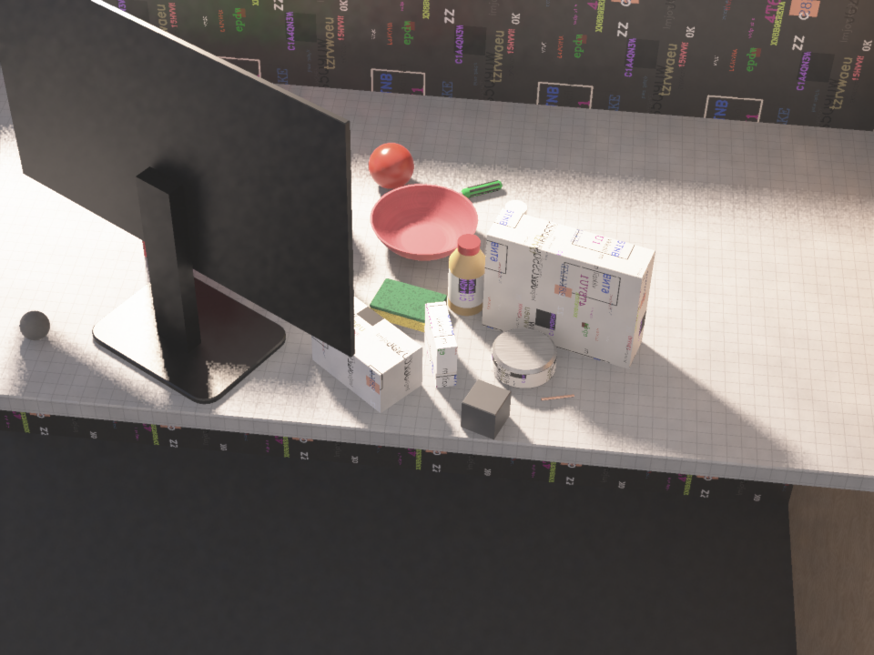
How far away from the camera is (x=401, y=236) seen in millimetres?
2324

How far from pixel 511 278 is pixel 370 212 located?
327 mm

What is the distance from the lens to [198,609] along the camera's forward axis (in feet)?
9.691

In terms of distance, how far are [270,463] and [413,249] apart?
102.1 cm

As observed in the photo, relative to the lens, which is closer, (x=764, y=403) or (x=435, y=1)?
(x=764, y=403)

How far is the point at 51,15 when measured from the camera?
193.7 centimetres

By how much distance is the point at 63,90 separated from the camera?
201.5 centimetres

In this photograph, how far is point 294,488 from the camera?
316.2cm

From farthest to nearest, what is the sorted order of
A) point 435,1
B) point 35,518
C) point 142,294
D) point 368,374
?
point 35,518
point 435,1
point 142,294
point 368,374

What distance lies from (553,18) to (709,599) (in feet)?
3.778

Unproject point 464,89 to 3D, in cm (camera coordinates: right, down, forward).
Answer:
(4.3, -37.2, 255.5)

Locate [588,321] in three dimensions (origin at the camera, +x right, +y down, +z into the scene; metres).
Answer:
(0.197, -0.008, 2.119)

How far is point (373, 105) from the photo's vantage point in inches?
100.43

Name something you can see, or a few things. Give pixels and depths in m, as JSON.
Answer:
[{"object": "box", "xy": [441, 344], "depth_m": 2.073}]

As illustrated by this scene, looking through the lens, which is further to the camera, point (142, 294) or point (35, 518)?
point (35, 518)

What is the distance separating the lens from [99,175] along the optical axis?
6.808 ft

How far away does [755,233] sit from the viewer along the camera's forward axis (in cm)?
234.9

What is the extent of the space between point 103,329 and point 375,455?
1.094 meters
